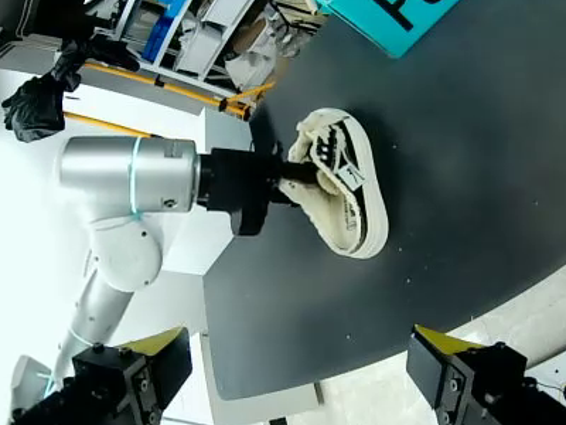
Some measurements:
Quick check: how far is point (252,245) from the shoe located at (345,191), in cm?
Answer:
34.7
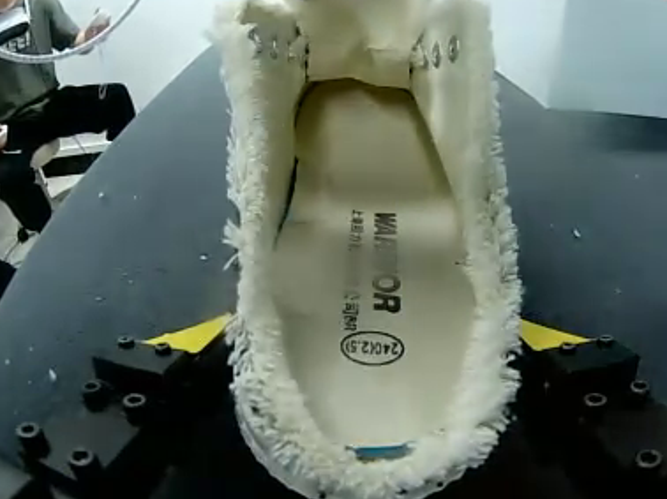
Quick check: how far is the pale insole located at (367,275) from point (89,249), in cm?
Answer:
14.5
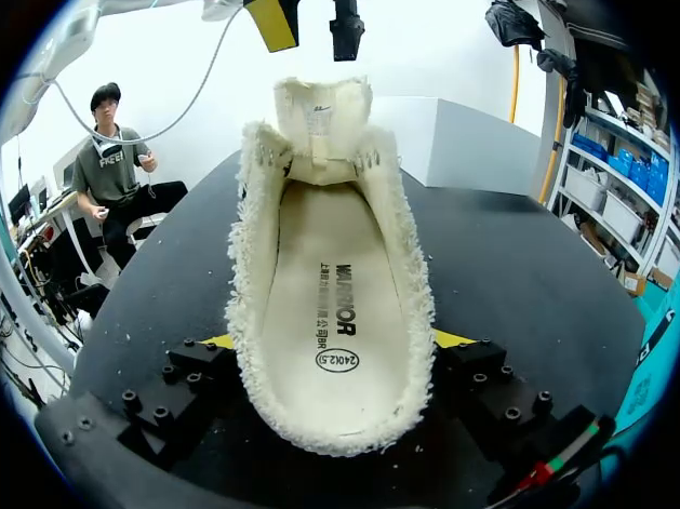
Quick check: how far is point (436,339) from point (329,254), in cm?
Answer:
7.8
